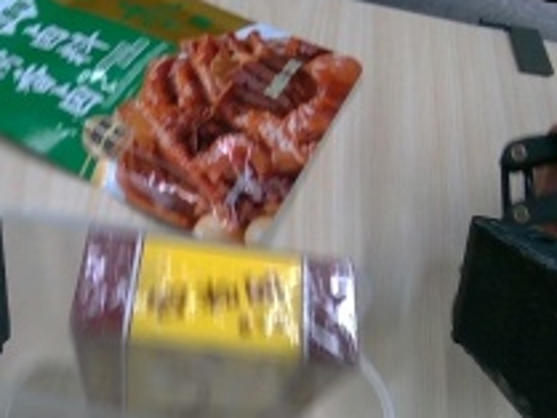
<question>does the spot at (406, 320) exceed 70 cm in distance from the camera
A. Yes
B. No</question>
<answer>B. No</answer>
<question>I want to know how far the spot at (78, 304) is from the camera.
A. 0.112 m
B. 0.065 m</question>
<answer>A. 0.112 m</answer>
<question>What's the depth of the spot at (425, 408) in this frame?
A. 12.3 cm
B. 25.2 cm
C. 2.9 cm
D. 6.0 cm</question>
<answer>B. 25.2 cm</answer>
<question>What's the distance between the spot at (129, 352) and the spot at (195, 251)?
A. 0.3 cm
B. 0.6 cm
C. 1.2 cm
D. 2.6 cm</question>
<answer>D. 2.6 cm</answer>
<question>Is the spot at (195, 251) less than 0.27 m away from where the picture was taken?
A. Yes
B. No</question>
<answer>A. Yes</answer>
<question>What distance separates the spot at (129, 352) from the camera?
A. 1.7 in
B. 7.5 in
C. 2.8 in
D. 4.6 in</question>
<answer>D. 4.6 in</answer>
